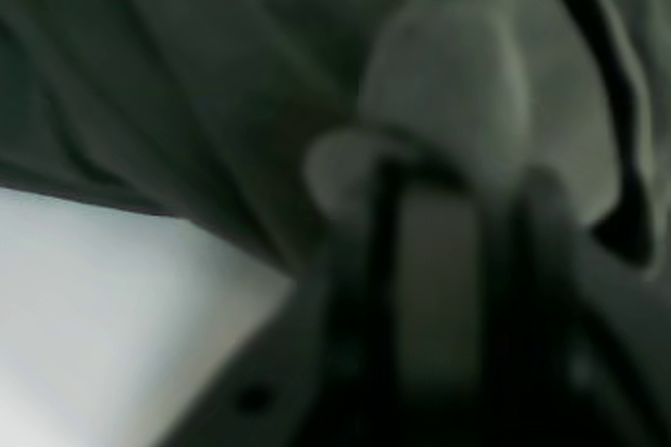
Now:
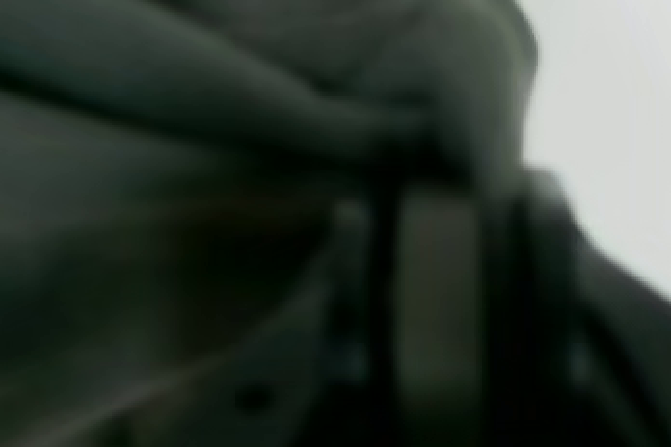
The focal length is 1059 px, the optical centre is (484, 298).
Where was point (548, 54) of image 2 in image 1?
out of view
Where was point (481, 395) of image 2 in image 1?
on the gripper
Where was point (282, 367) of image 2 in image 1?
on the gripper
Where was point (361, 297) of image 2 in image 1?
on the gripper
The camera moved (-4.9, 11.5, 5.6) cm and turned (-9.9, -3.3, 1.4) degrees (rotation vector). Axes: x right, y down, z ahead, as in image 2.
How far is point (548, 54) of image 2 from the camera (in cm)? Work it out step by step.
Same point in image 1: out of view, so can't triangulate
Depth: about 23.6 cm
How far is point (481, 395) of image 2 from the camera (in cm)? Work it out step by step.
Same point in image 1: it moves with the camera, so can't triangulate
Depth: about 9.5 cm
